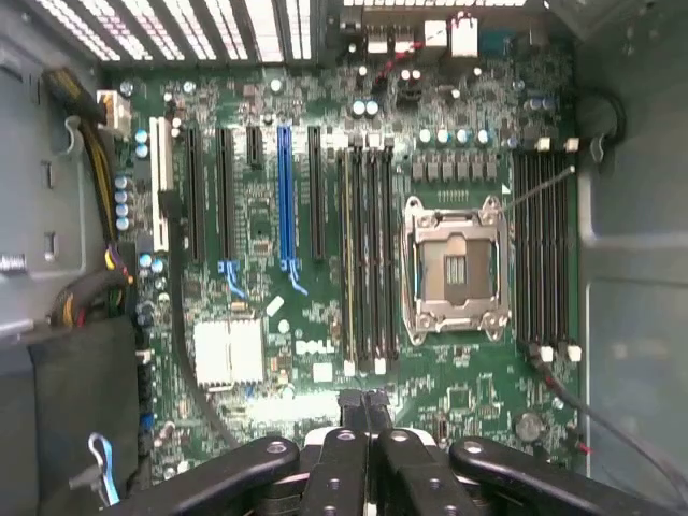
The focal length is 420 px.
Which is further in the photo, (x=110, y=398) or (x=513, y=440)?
(x=513, y=440)

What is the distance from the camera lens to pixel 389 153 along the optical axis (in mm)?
279

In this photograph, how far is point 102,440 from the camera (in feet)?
0.663

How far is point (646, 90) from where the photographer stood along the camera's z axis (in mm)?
241

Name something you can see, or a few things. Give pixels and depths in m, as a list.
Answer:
- motherboard (269, 215): 0.290 m
- processor socket (452, 269): 0.295 m

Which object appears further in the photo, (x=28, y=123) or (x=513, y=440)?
(x=513, y=440)

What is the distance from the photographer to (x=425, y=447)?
0.336 ft

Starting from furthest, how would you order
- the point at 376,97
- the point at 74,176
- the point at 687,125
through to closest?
the point at 376,97 → the point at 74,176 → the point at 687,125

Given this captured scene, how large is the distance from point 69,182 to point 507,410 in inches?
12.73

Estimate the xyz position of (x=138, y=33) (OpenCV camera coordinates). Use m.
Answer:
(-0.117, -0.131, 0.240)

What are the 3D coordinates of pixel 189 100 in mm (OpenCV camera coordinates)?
(-104, -111, 286)

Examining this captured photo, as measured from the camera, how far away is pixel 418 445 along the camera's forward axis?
0.102 meters

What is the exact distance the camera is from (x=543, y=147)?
281 millimetres

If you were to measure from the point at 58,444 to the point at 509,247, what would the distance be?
284 mm

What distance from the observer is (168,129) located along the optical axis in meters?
0.277

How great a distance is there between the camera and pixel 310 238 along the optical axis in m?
0.292

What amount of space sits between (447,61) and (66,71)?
224mm

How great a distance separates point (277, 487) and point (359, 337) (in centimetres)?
20.2
